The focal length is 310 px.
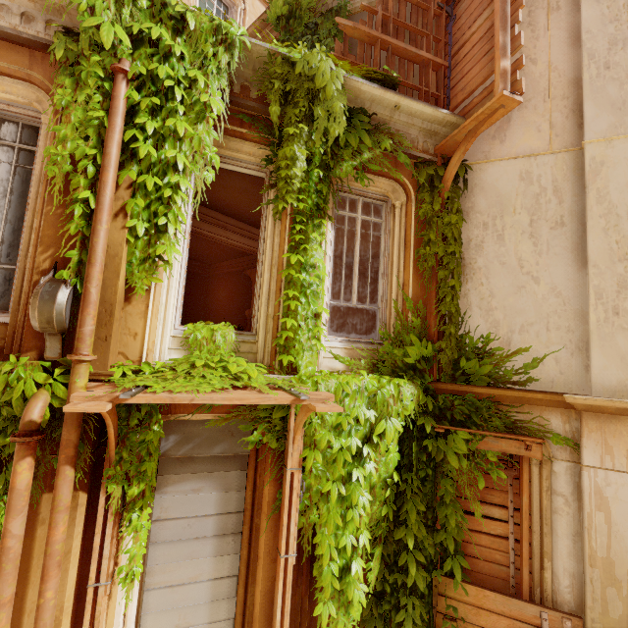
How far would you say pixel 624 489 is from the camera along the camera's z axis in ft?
13.5

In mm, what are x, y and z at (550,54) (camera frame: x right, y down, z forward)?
(4042, -4427, 5355)

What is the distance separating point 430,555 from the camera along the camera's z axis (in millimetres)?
4801

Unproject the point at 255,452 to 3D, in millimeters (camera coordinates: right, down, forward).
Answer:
(-827, 1967, 4449)

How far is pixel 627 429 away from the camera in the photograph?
13.7 ft

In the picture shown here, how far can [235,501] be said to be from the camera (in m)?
4.41

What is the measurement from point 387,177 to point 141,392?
4933mm

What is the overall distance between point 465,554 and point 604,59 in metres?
8.05

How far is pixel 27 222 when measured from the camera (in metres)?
3.83

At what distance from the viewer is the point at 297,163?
471 centimetres

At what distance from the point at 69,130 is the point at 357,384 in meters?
4.68

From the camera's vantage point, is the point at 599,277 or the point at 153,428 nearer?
the point at 153,428

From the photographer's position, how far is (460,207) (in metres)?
5.50

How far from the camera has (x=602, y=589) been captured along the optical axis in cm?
408

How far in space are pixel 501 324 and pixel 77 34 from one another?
689cm

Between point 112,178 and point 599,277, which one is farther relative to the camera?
point 599,277

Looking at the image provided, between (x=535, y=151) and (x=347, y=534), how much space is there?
668cm

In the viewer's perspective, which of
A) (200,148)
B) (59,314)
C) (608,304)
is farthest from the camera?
(608,304)

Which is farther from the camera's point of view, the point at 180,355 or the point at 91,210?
the point at 180,355

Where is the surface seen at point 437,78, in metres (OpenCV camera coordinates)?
(2.28, -4.35, 5.82)

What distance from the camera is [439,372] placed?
5.23 meters

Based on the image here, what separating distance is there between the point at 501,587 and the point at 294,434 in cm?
397

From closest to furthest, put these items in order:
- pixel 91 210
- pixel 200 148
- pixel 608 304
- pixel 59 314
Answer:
pixel 59 314 < pixel 91 210 < pixel 200 148 < pixel 608 304
